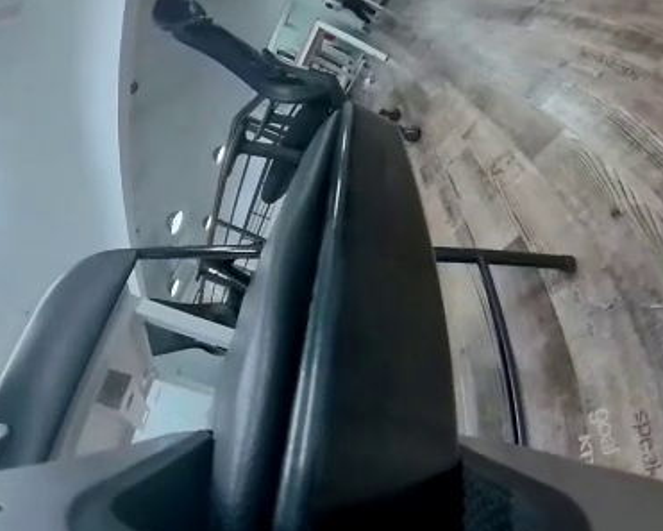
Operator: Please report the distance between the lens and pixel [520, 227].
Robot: Looks like 45.8 centimeters.
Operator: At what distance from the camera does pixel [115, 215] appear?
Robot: The depth is 302.0 centimeters.
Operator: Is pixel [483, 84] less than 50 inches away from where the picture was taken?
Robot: Yes.
